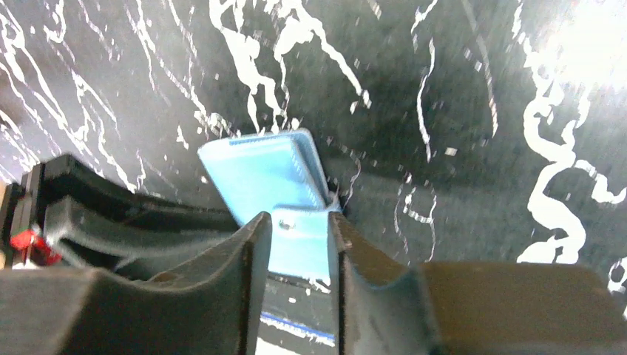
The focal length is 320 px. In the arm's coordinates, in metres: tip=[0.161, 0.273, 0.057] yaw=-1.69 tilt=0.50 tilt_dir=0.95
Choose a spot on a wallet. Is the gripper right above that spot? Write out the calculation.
Wallet: pixel (264, 168)
Going straight down, the gripper lands at: (332, 169)
Gap right in the image: about -0.032 m
Gap up in the image: about 0.005 m
Image right, in the arm's axes = (cos(yaw), sin(yaw)) = (cos(-1.69), sin(-1.69)) = (-0.119, -0.993)
Image up, in the arm's axes = (-sin(yaw), cos(yaw)) = (0.993, -0.119)
Move = gap right * image right + gap up * image up = -0.032 * (-0.119, -0.993) + 0.005 * (0.993, -0.119) = (0.009, 0.031) m
New position = tip + move = (0.161, 0.273) + (0.009, 0.031) = (0.170, 0.304) m
Distance to move = sqrt(0.009^2 + 0.031^2) = 0.032 m
Lined up (within 0.02 m)? 0.032 >= 0.02, so no
